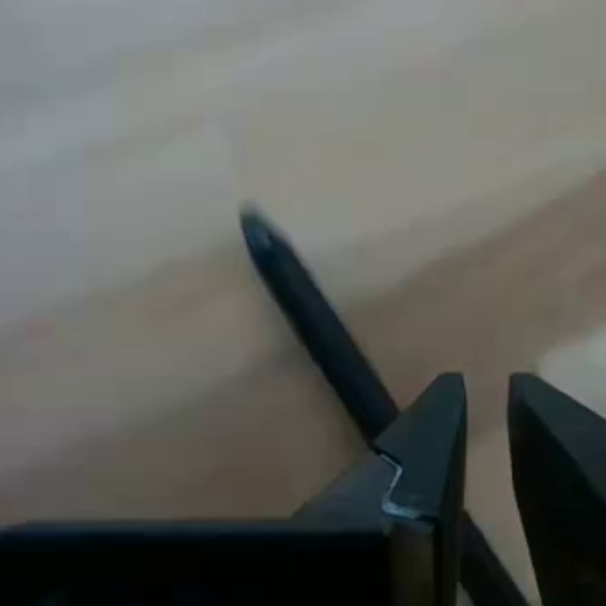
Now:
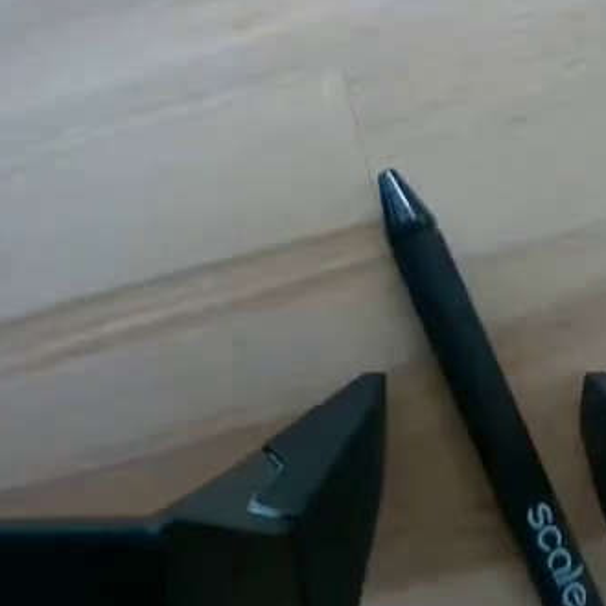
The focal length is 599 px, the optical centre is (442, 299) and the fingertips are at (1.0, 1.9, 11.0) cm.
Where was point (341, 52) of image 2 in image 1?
[219, 103]
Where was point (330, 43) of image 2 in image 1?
[210, 97]
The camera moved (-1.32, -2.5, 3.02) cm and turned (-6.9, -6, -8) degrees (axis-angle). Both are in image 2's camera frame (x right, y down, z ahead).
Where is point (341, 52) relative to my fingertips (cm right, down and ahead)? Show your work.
Same point in image 1: (219, 103)
Lens distortion: small
With the camera's turn undone = (219, 103) rotated by (6.9, 6, 8) degrees = (313, 1)
Disparity in y = 1 − 52 = -51 px
Pixels from centre = 1 − 299 = -298 px
Depth = (focal length × move down − pixels from centre × move ahead) / disparity = (599 × (-2.5) − (-298) × 3.02) / (-51) = (-1497.5 − (-899.96)) / (-51) = -597.54 / (-51) = 11.7 cm
Right of the camera = (x − centre x) × depth / focal length = (341 − 442) × 11.7 / 599 = -2.0 cm
Down from the camera = (y − centre y) × depth / focal length = (52 − 299) × 11.7 / 599 = -4.8 cm
Offset = (right, down, depth) − fingertips = (-2.0, -4.8, 11.7) − (1.0, 1.9, 11.0) = (-3.0, -6.7, 0.7) cm
If I closed now, would that point be between the fingertips? no
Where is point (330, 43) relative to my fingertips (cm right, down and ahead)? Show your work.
Same point in image 1: (210, 97)
Lens distortion: small
With the camera's turn undone = (210, 97) rotated by (6.9, 6, 8) degrees = (305, -6)
Disparity in y = -6 − 43 = -49 px
Pixels from centre = -6 − 299 = -305 px
Depth = (focal length × move down − pixels from centre × move ahead) / disparity = (599 × (-2.5) − (-305) × 3.02) / (-49) = (-1497.5 − (-921.1)) / (-49) = -576.4 / (-49) = 11.8 cm
Right of the camera = (x − centre x) × depth / focal length = (330 − 442) × 11.8 / 599 = -2.2 cm
Down from the camera = (y − centre y) × depth / focal length = (43 − 299) × 11.8 / 599 = -5.0 cm
Offset = (right, down, depth) − fingertips = (-2.2, -5.0, 11.8) − (1.0, 1.9, 11.0) = (-3.2, -6.9, 0.8) cm
If I closed now, would that point be between the fingertips? no
